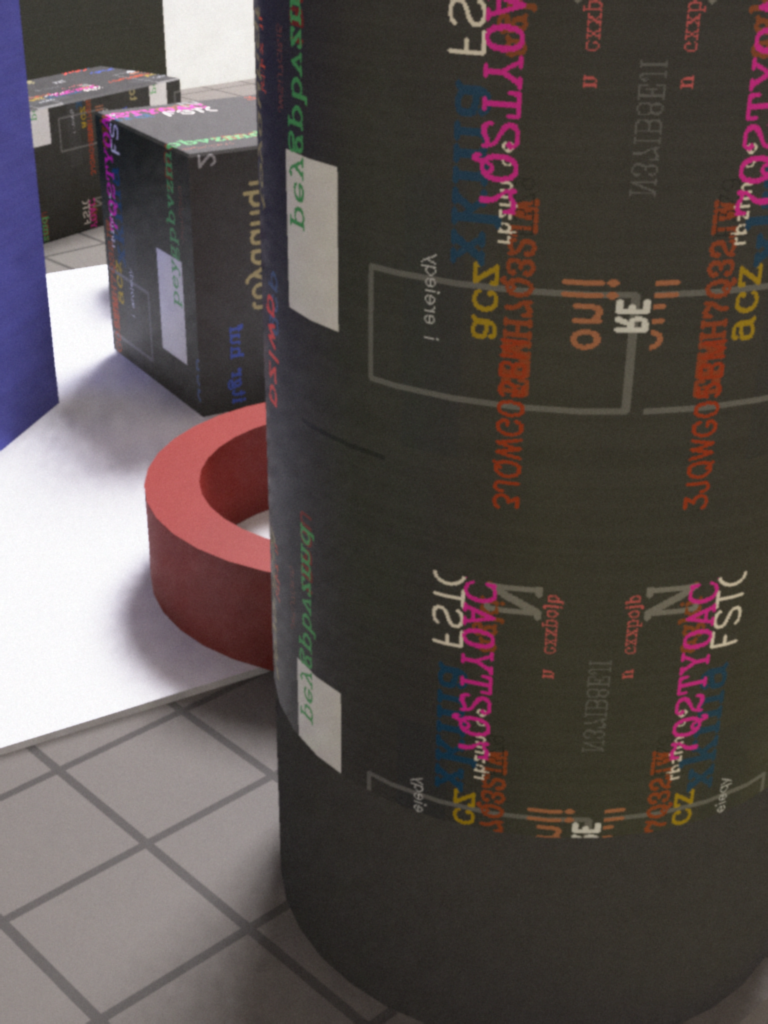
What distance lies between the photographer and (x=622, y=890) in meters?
0.205

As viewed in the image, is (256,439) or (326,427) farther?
(256,439)

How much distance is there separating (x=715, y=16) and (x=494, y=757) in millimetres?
98

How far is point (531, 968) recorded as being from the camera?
8.30 inches

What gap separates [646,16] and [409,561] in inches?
2.87

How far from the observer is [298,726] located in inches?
8.66

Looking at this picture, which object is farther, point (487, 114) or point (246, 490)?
point (246, 490)

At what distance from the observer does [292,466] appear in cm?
20.0

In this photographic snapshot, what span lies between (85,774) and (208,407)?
17.0 centimetres

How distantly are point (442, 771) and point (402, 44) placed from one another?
96mm

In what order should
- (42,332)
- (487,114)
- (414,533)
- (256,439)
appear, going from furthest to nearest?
1. (42,332)
2. (256,439)
3. (414,533)
4. (487,114)

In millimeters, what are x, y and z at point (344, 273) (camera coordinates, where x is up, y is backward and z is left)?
(29, -177, 5)

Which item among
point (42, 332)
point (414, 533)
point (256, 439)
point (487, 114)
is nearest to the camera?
point (487, 114)

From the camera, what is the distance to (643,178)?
158mm

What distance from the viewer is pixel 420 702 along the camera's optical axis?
196mm

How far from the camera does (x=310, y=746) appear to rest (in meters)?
0.218

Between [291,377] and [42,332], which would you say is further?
[42,332]

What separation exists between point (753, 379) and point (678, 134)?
0.032 metres

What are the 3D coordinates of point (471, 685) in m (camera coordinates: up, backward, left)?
(-0.023, -0.191, -0.012)

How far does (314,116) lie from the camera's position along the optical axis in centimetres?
17.3

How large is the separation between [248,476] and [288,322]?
0.574ft

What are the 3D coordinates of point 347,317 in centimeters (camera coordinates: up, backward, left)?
(2.4, -17.9, 0.5)

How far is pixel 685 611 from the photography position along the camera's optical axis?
185mm
